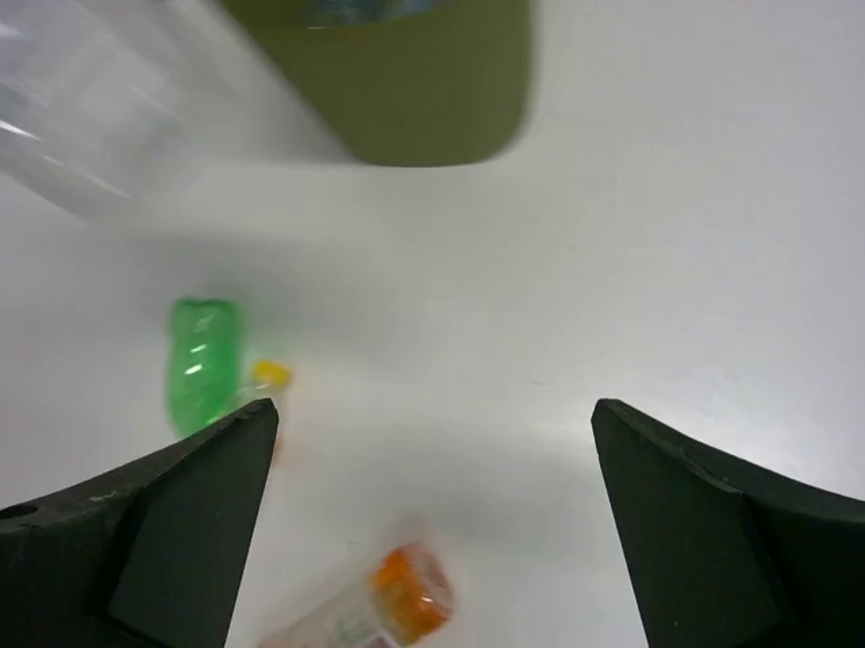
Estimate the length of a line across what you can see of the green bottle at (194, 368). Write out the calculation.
True span ≈ 6.1 cm
Endpoints: (168, 367), (239, 370)
Span in pixels = √((239 − 168)² + (370 − 367)²) = 71 px
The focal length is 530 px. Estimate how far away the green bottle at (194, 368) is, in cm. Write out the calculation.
Distance = focal length × true span / span in pixels = 530 × 6.1 / 71 = 45.5 cm
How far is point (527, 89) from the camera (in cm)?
46.5
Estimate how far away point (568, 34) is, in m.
0.52
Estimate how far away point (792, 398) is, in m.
0.40
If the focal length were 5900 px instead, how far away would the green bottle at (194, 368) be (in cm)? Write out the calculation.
Distance = focal length × true span / span in pixels = 5900 × 6.1 / 71 = 506.9 cm
